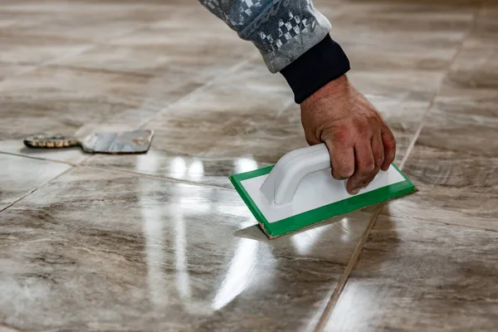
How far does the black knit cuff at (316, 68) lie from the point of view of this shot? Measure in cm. Estimated at 109.1 cm.
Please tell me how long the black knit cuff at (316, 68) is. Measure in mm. About 85 mm.
